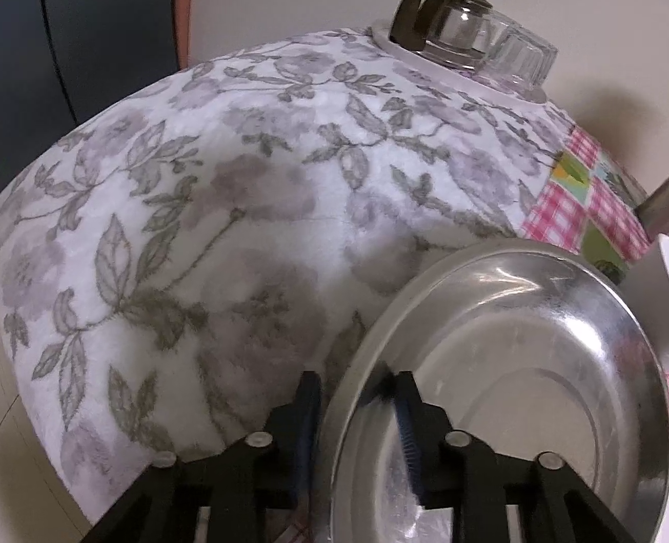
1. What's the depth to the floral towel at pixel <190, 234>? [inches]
It's about 6.0 in away.
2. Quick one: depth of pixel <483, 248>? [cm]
Its depth is about 12.9 cm.
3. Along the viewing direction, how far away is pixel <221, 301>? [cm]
Looks like 13.6 cm.
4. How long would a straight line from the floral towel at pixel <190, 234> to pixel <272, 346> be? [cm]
My estimate is 7.5 cm.
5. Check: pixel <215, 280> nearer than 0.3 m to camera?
yes
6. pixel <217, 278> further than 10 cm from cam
yes
